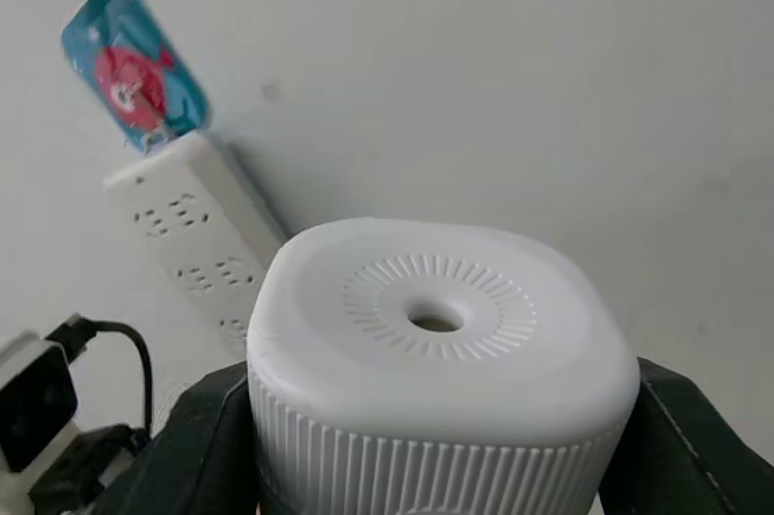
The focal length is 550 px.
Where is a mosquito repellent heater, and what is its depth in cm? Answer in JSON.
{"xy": [444, 370], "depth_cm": 7.1}
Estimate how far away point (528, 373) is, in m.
0.072
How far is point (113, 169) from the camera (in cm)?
36.5
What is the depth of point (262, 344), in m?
0.073
